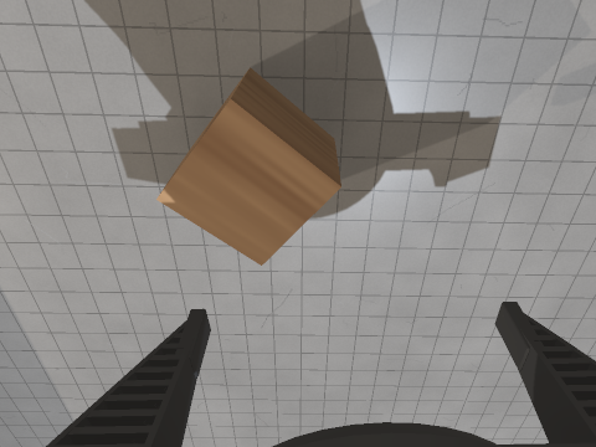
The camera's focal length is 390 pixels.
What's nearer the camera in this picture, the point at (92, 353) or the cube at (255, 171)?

The cube at (255, 171).

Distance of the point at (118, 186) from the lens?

0.165 meters.

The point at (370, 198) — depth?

0.165 meters.

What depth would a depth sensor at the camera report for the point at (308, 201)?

0.120 meters.

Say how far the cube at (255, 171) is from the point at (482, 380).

0.203 meters.

